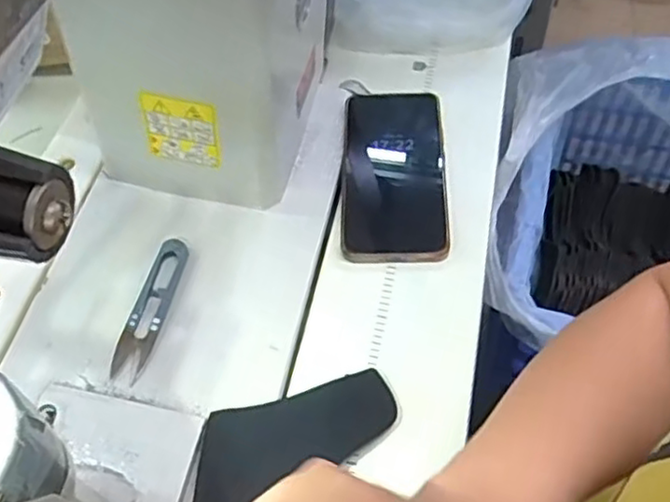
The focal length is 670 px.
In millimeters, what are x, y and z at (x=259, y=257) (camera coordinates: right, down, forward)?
(-53, 5, 473)

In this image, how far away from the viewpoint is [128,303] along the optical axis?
1.462ft

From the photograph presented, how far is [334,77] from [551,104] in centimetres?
24.8

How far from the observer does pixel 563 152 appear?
3.091 feet

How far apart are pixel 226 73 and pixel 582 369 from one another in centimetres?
26.3

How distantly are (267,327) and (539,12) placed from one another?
2.470 ft

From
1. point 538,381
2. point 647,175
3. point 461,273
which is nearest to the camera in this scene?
point 538,381

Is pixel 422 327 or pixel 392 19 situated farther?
pixel 392 19

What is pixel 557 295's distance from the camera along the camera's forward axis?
83.3cm

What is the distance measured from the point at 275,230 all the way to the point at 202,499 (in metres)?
0.189

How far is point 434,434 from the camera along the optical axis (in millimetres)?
453

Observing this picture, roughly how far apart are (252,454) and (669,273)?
0.860ft

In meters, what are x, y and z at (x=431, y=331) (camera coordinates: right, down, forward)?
(0.067, 0.056, 0.466)

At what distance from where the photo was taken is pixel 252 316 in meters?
0.449

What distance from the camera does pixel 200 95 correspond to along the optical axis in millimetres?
415

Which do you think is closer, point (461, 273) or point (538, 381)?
point (538, 381)

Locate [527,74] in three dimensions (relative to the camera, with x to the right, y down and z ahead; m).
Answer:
(0.213, -0.195, 0.743)

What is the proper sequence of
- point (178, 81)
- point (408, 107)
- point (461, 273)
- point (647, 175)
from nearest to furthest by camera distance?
point (178, 81), point (461, 273), point (408, 107), point (647, 175)

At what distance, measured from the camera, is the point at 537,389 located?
345mm

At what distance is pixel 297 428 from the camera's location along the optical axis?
40.3 cm

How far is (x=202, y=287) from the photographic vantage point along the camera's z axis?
0.458 metres

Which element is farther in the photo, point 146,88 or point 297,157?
point 297,157

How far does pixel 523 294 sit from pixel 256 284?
288 mm
